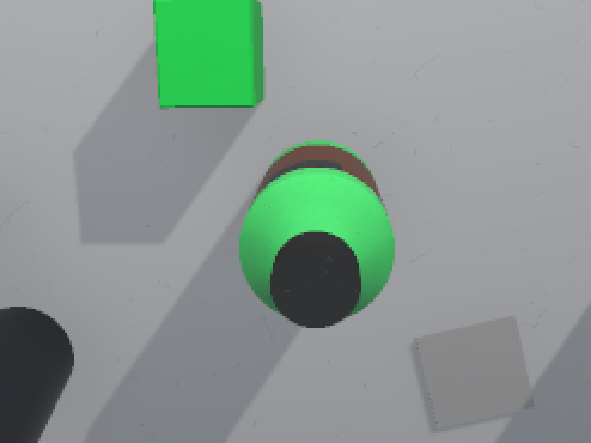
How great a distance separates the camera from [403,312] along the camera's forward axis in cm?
36.5

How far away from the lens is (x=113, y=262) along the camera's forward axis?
1.195 feet

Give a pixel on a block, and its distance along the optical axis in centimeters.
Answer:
[209, 51], 28.4 centimeters

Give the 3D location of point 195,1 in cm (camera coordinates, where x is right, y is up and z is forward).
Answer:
(-4.1, 9.0, 27.9)

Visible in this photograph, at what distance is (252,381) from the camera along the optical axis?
0.378 metres

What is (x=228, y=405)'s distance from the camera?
1.255 ft

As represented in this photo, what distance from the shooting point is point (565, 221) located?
34.9 cm

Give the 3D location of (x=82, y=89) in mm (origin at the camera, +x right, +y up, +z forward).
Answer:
(-106, 66, 342)

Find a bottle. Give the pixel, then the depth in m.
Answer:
(317,228), 0.237 m

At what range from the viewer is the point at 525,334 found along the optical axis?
0.365 metres

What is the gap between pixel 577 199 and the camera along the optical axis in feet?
1.134

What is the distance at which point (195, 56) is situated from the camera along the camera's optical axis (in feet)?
0.935

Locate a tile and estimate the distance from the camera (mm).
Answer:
[474, 372], 368 mm
